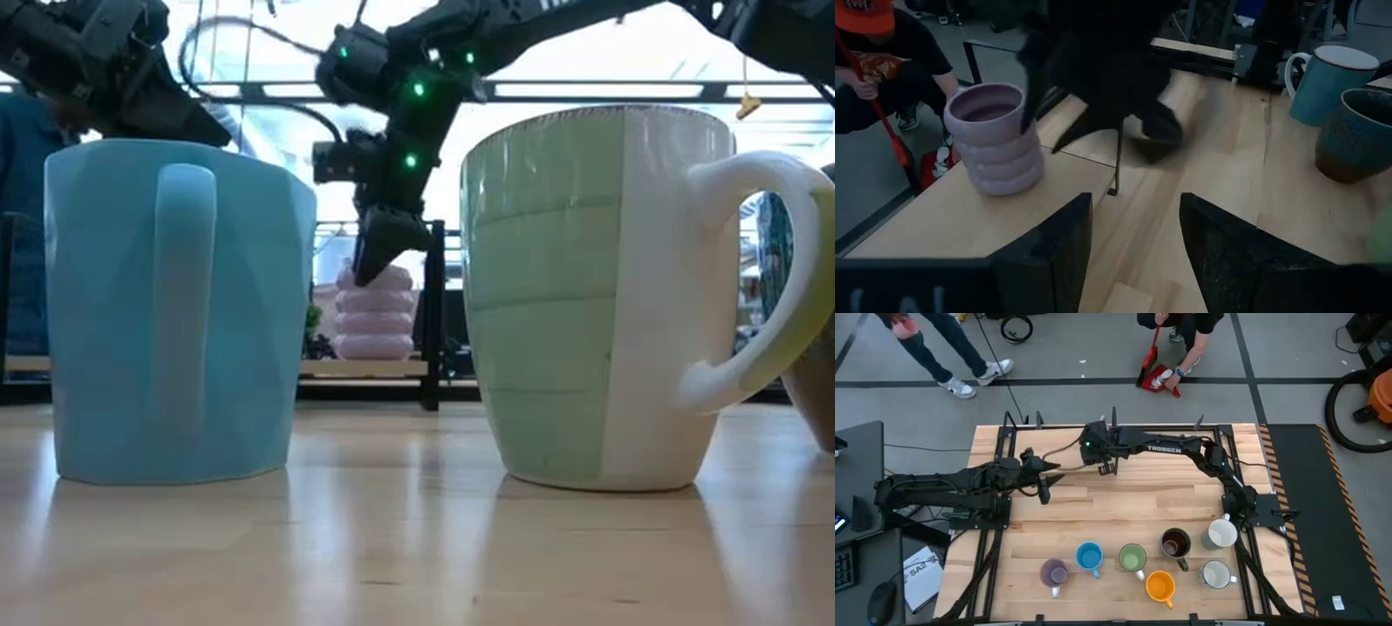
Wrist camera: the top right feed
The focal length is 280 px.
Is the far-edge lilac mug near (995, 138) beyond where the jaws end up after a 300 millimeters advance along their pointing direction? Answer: Nope
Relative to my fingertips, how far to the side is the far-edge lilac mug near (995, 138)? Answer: Left by 126 millimeters
